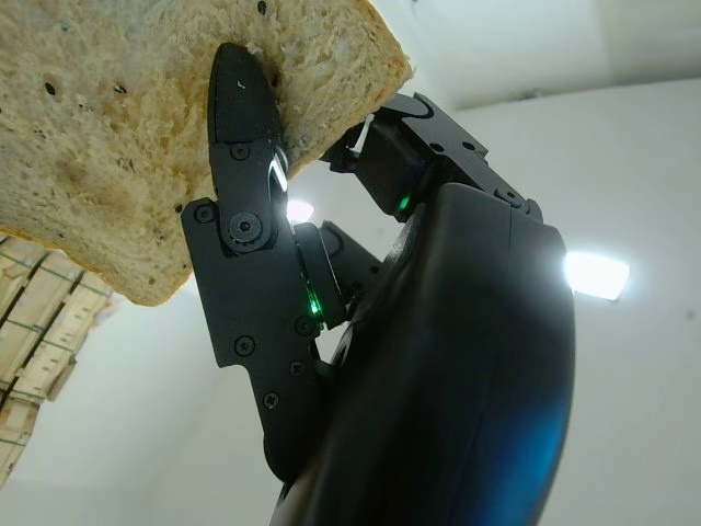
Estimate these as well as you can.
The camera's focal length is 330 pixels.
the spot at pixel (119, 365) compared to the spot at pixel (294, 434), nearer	the spot at pixel (294, 434)
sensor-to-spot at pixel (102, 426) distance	2.7 m
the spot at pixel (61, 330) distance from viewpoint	2.7 m
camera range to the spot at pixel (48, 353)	2.7 m
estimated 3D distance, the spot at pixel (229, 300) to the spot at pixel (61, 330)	3.5 m
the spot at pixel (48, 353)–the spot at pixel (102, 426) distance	0.7 m
